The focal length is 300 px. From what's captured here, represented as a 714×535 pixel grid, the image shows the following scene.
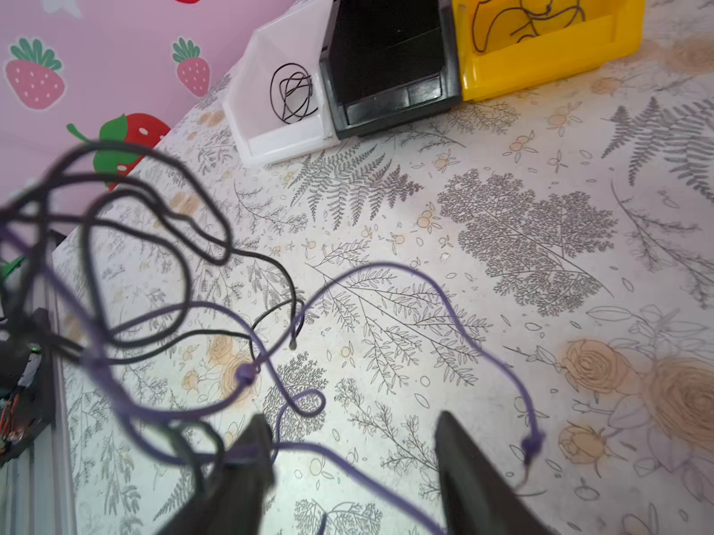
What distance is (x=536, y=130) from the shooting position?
24.9 centimetres

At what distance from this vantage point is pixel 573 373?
0.565 feet

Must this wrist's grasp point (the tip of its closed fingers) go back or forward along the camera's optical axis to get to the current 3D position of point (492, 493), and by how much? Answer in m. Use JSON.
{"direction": "back", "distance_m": 0.031}

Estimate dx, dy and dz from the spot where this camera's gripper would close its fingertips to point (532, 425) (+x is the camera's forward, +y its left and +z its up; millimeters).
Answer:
(74, -100, -33)

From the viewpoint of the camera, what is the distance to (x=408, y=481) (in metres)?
0.181

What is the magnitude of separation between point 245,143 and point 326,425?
0.286 m

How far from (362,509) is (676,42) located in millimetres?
393

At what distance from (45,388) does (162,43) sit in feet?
1.829

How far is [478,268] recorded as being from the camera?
21.9cm

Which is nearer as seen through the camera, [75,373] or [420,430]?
[420,430]

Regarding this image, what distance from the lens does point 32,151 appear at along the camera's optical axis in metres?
0.500

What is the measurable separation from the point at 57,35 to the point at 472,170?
2.167 ft

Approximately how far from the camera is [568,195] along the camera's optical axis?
216 millimetres

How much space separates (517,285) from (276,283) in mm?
204

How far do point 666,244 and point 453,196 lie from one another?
133 mm

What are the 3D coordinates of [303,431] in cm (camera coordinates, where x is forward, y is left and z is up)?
(21.8, 3.9, -11.0)

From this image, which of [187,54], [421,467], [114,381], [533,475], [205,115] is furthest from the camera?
[187,54]

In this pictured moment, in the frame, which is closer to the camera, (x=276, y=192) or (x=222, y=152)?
(x=276, y=192)

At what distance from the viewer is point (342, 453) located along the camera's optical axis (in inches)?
7.93

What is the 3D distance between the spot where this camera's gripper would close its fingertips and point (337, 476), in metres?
0.128

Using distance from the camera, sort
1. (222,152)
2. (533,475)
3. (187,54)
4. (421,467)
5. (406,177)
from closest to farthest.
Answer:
(533,475) < (421,467) < (406,177) < (222,152) < (187,54)

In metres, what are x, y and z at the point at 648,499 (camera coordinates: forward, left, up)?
(0.143, -0.134, -0.100)

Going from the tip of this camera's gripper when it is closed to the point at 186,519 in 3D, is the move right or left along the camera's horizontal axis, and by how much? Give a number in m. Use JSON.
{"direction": "left", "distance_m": 0.031}

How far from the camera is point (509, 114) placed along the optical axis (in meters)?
0.267

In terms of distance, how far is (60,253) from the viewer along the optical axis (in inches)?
20.08

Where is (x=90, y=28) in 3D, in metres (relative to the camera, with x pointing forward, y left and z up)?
(0.476, 0.437, 0.368)

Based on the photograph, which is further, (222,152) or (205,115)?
(205,115)
